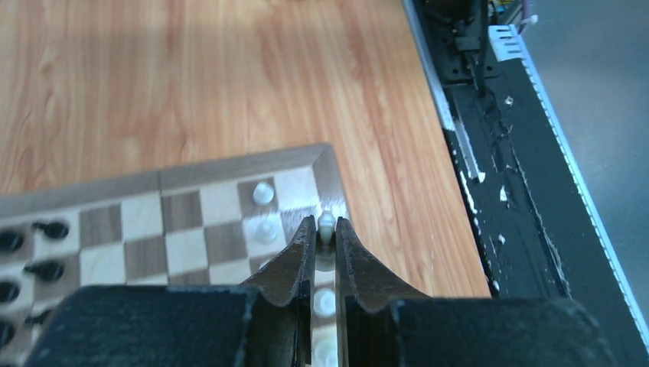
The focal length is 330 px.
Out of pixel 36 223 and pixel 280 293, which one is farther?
pixel 36 223

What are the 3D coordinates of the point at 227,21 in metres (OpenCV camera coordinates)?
(-0.109, -0.176, 0.348)

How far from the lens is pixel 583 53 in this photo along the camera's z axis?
39.0 cm

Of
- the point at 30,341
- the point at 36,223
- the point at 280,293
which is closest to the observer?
the point at 280,293

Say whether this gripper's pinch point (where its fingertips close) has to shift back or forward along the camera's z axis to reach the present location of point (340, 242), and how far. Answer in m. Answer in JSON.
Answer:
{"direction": "back", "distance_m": 0.037}

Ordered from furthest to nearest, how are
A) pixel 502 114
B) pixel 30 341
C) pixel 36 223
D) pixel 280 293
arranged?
pixel 502 114, pixel 36 223, pixel 30 341, pixel 280 293

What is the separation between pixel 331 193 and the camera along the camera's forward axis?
10.82 inches

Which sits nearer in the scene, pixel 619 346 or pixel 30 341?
pixel 30 341

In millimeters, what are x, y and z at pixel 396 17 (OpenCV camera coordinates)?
(75, -193, 376)

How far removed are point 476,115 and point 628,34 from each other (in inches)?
9.95

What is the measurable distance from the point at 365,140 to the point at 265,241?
138 mm

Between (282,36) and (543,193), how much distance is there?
1.014 ft

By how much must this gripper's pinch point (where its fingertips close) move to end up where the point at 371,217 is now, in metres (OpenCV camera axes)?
(0.038, 0.010, 0.149)

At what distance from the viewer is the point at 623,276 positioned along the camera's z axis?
0.305 meters

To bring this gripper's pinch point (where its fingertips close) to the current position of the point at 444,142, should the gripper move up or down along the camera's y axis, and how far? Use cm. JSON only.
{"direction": "up", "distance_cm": 6.2}

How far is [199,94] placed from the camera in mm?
317

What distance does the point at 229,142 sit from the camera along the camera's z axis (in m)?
0.305

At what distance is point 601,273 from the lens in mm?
302

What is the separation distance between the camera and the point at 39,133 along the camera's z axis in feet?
0.943

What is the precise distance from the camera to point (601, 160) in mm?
343

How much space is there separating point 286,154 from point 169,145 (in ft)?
0.360

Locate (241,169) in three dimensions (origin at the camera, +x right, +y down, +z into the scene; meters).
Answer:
(-0.073, -0.014, 0.272)

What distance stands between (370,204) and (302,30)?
203 mm

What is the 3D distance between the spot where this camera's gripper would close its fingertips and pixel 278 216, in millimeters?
121

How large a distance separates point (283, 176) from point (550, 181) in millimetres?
263

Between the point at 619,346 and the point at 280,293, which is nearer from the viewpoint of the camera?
the point at 280,293

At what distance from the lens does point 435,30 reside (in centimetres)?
36.8
